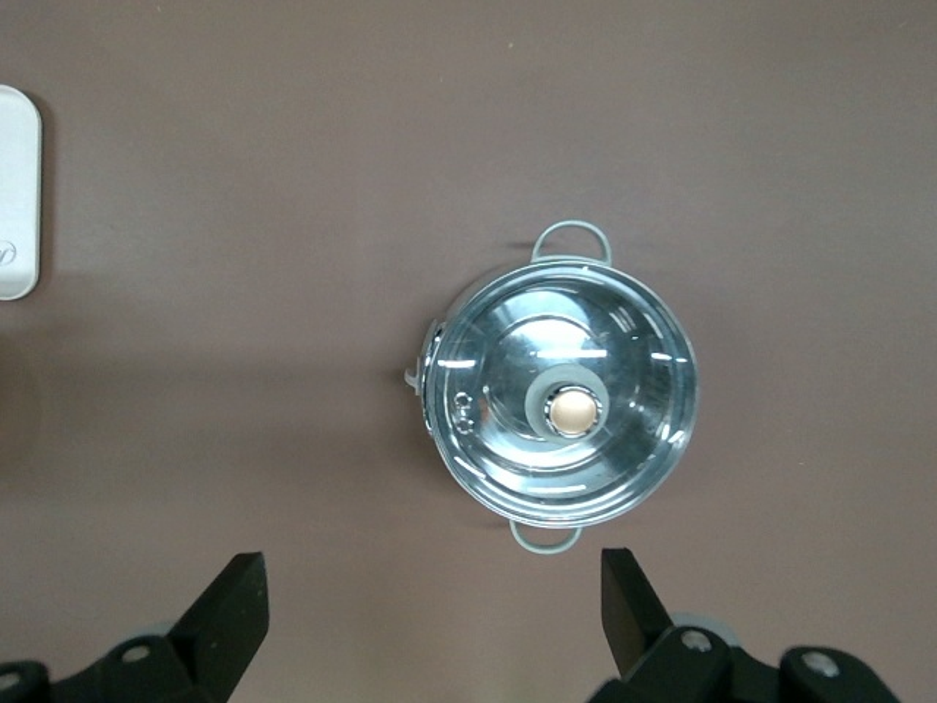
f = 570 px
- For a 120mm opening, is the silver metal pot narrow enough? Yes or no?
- No.
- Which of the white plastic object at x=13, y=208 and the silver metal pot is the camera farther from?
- The white plastic object is the farther one.
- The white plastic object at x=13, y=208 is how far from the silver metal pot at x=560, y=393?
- That's roughly 605mm.
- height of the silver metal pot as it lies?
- It's 178mm tall.
